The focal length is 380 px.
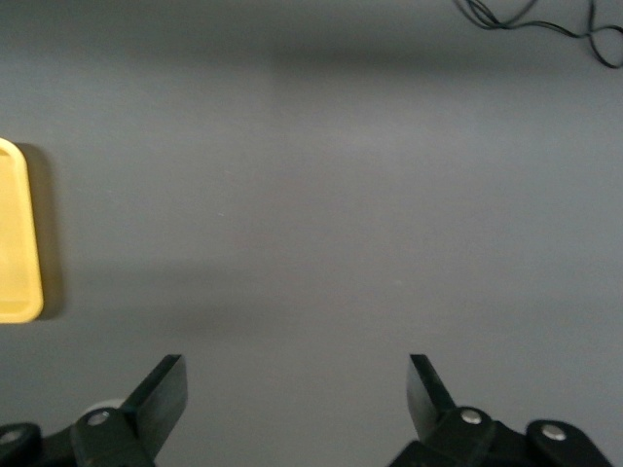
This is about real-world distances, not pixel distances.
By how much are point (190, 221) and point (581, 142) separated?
602 mm

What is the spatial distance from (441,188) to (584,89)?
25.4 centimetres

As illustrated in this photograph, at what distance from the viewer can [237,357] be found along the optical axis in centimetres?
60.1

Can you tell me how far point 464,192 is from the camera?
0.57 metres

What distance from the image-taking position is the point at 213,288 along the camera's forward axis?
22.82 inches

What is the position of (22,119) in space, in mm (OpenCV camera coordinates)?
(-410, -163, 525)

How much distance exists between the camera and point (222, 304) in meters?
0.58

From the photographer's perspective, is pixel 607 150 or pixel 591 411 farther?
pixel 591 411

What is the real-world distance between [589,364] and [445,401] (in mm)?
691

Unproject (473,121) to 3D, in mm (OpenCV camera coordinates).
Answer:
(236, -168, 553)

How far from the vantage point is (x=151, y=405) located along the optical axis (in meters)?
0.12

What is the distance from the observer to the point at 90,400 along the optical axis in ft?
1.98

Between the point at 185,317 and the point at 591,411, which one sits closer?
the point at 185,317

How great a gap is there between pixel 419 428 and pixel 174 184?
503mm

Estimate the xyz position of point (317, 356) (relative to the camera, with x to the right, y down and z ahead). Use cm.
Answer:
(0.6, 19.6, 60.7)

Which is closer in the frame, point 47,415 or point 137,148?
point 137,148

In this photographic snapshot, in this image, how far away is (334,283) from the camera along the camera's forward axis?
587mm

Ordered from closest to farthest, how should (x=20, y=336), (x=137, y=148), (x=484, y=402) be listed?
(x=137, y=148) → (x=20, y=336) → (x=484, y=402)

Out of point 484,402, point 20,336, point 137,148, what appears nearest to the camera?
point 137,148

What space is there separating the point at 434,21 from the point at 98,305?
650 millimetres

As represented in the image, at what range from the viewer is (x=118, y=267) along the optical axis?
0.57 m

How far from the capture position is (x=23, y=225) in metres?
0.52

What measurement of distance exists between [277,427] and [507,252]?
471 mm
